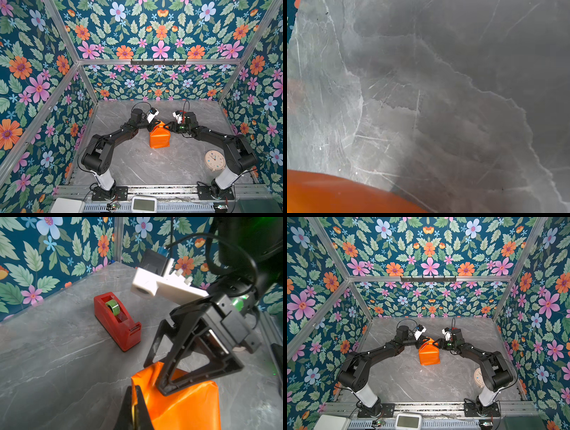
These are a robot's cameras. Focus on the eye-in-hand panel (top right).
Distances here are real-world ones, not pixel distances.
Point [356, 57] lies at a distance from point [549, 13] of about 9.3 inches.
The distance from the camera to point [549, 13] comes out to 7.9 inches.
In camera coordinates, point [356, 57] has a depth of 13.5 inches.
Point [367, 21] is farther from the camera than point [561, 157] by 6.8 inches.
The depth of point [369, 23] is 13.5 inches.
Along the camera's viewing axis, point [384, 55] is 12.0 inches out.
